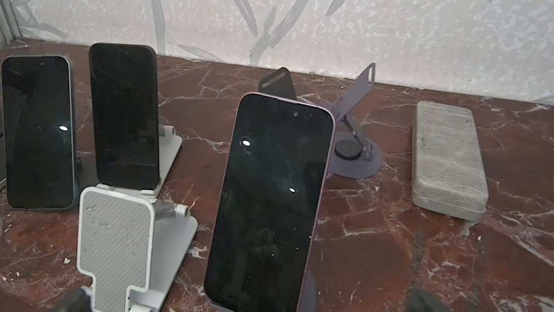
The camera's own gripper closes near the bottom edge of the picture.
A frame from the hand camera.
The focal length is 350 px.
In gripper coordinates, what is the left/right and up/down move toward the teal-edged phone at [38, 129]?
left 21.3cm, then down 9.3cm
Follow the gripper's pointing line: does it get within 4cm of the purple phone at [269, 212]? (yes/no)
no
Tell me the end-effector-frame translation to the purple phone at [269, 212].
right 1.5cm, then down 8.4cm, then forward 12.4cm
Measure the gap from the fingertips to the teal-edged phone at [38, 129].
33.8cm
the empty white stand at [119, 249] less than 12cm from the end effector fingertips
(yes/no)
no
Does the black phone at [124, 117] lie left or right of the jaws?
left
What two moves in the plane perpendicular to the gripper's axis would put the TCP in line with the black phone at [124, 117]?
left 13.0cm, then down 8.9cm
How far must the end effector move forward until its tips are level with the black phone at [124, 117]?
26.2cm
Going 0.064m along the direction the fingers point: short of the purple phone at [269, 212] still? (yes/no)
yes
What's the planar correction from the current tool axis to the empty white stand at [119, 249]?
left 9.9cm, then down 12.5cm
